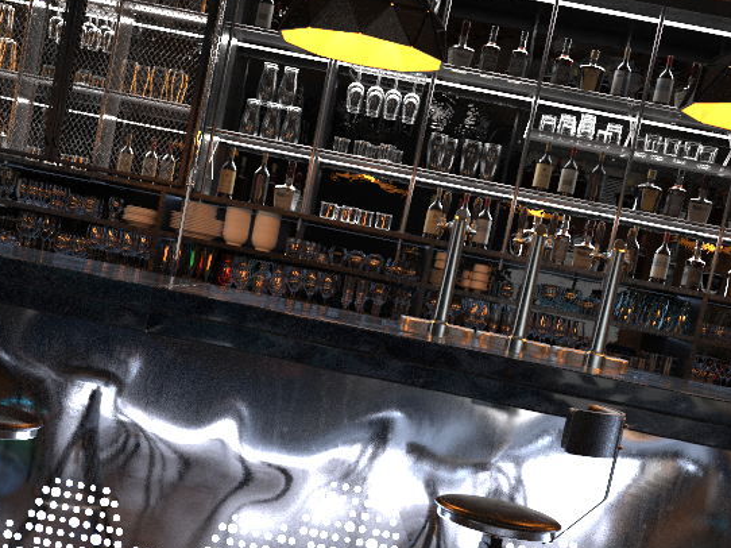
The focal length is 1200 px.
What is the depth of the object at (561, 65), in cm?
657.9
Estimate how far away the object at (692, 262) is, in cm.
664.9
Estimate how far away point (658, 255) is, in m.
6.619
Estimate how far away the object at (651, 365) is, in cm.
663.4
